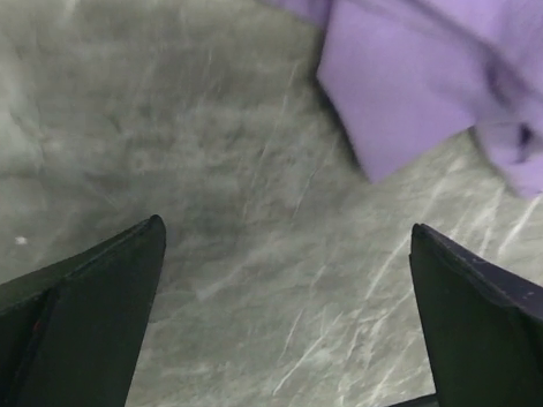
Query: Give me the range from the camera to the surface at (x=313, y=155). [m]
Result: It's about 0.180 metres away.
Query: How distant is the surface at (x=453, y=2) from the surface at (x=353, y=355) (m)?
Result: About 0.180 metres, straight-line.
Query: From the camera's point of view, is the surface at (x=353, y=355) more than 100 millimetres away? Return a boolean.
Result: True
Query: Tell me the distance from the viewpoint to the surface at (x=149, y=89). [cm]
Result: The camera is 14.5 centimetres from the surface at (x=149, y=89).
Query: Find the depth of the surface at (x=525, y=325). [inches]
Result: Close to 2.8 inches.
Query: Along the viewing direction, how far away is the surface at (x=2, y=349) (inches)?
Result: Roughly 3.0 inches from the viewpoint.
